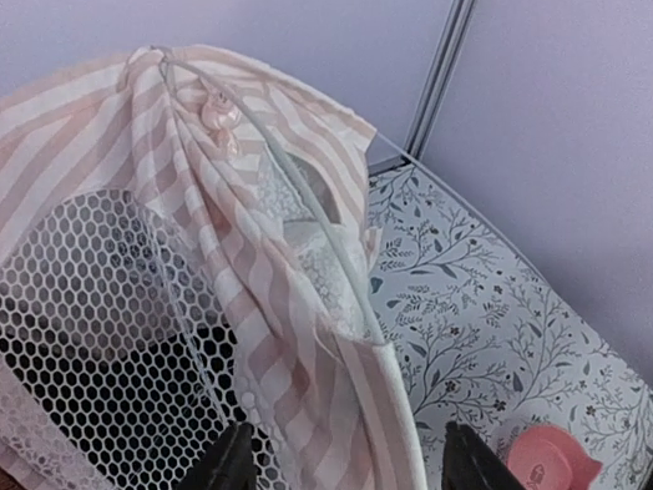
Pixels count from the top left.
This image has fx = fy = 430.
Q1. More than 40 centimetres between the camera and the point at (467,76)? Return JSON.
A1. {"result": true}

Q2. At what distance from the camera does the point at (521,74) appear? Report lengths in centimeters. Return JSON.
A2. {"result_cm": 62.6}

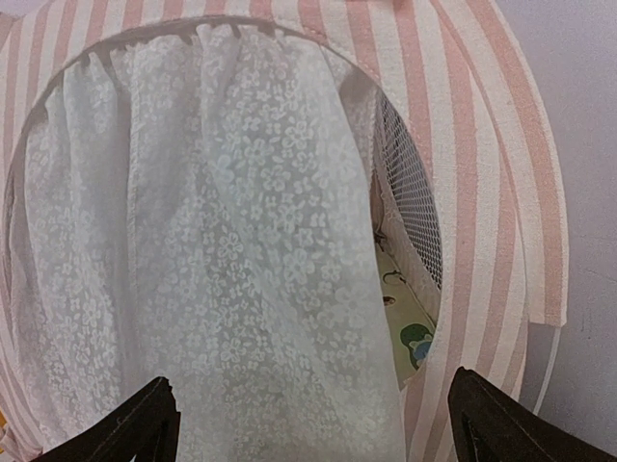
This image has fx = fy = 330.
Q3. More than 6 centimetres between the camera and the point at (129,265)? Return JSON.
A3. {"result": true}

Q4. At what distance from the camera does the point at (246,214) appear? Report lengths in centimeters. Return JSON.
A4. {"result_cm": 11.1}

